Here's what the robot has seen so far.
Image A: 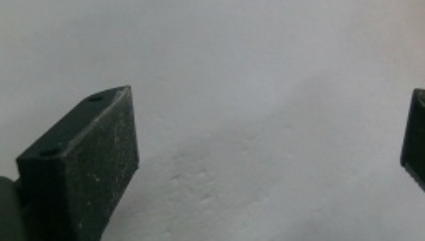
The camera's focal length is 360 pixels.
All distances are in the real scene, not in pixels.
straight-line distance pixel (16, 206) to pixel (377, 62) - 0.144 m
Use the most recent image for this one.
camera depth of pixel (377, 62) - 0.153 m
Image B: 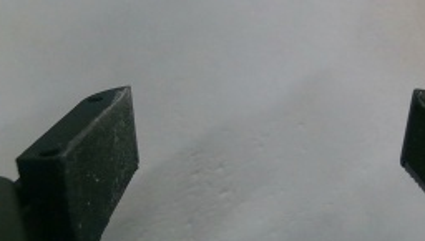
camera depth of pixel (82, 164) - 0.077 m
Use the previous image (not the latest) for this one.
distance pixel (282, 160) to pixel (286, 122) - 0.016 m
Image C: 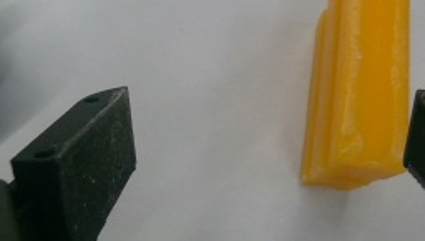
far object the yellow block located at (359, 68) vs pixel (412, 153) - the yellow block located at (359, 68)
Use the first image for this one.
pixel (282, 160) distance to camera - 0.132 m
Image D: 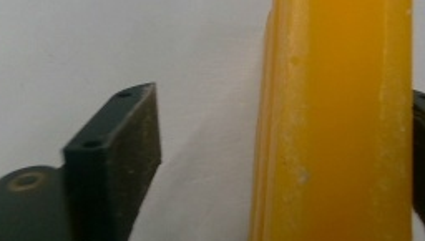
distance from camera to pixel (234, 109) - 0.143 m
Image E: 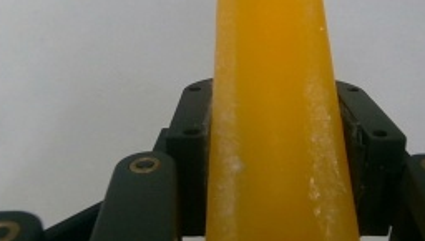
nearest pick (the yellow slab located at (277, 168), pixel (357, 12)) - the yellow slab located at (277, 168)
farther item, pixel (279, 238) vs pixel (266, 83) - pixel (266, 83)
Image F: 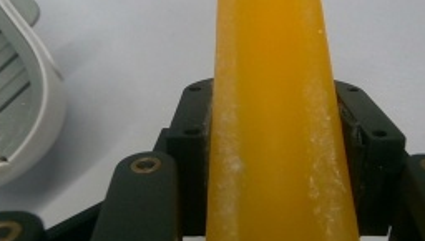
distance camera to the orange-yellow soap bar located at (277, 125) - 0.084 m
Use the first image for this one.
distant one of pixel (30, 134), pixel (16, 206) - pixel (30, 134)
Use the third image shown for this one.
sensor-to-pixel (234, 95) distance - 0.215 m
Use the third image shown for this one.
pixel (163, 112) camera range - 0.213 m
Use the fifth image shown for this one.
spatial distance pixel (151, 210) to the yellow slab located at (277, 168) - 0.029 m
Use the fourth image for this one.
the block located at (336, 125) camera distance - 0.070 m
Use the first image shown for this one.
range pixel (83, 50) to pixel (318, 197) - 0.104 m
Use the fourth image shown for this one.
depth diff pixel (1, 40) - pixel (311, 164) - 0.089 m
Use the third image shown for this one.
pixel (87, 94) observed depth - 0.218 m
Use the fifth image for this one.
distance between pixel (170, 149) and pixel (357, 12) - 0.167 m
